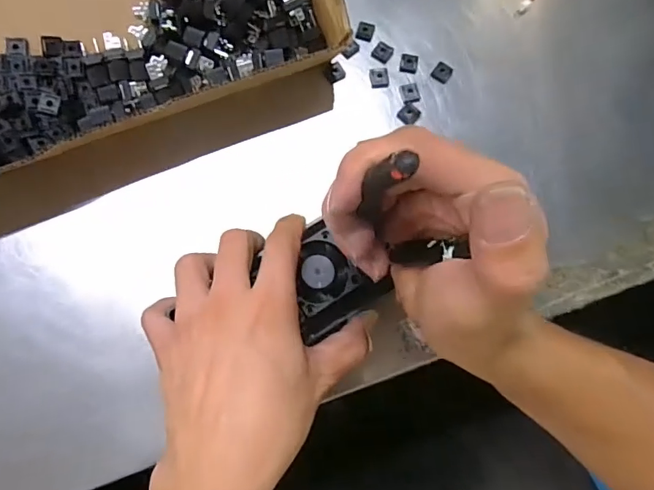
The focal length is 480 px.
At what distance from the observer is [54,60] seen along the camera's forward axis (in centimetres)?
30.7

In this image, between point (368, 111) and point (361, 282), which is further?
point (368, 111)

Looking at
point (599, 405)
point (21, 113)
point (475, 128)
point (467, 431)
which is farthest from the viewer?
point (467, 431)

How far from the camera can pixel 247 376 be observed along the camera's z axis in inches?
9.05

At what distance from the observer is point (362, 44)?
0.36 m

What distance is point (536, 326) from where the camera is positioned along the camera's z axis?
0.23m

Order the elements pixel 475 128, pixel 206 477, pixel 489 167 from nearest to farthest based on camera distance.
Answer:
pixel 489 167
pixel 206 477
pixel 475 128

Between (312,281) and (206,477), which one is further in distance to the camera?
(312,281)

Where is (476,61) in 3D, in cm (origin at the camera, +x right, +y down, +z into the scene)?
(11.4, -14.2, 36.7)

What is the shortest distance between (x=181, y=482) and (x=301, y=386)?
0.224 ft

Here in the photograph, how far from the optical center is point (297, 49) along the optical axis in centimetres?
33.3

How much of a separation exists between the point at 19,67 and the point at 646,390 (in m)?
0.42

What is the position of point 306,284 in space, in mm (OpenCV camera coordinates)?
(-13, 23, 287)

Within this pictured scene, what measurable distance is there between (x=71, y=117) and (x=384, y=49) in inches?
9.20

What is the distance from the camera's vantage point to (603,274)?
0.34 m

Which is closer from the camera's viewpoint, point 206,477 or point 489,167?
point 489,167

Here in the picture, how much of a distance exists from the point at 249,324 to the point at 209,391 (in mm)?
36

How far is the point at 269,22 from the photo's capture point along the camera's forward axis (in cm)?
32.0

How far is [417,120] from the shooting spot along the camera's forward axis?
351mm

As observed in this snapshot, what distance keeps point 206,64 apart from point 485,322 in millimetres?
247

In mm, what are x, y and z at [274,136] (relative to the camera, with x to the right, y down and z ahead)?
(-39, -80, 343)

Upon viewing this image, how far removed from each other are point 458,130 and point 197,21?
0.673 ft

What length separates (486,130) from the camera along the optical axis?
36.1cm
